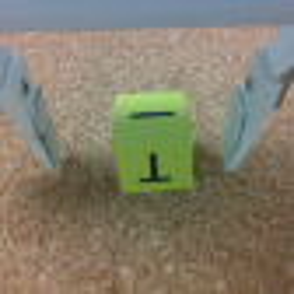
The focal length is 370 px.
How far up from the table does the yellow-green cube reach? In this pose, the height of the yellow-green cube is 1.4 inches.
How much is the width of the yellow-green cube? The width of the yellow-green cube is 1.3 inches.
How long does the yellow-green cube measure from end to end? Measured along its longest side, the yellow-green cube is about 1.8 inches.
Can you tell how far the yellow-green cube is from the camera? The estimated depth of the yellow-green cube from the camera is 6.2 inches.
